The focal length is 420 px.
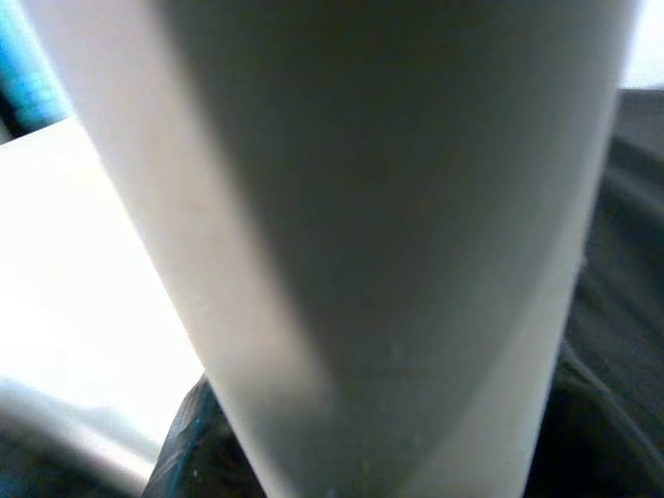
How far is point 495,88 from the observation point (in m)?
0.051

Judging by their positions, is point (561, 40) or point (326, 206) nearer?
point (326, 206)

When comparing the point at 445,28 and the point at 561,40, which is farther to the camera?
the point at 561,40

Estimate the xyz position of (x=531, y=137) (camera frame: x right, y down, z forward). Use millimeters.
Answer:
(36, -19, 76)

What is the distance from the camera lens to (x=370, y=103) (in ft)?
0.141

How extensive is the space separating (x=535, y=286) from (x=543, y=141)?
0.030 m

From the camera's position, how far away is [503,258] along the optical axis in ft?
0.212

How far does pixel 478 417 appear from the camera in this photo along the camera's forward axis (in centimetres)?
6.4

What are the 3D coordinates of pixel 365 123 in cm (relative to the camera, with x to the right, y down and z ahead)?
(0.3, -1.3, 4.4)

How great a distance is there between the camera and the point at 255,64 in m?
0.040

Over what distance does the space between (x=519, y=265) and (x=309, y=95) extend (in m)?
0.054

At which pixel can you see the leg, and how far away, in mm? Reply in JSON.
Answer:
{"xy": [395, 238], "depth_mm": 49}

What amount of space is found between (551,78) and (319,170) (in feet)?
0.175

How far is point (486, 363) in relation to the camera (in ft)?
0.204

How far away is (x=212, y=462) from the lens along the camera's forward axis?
60 mm

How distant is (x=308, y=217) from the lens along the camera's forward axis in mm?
48
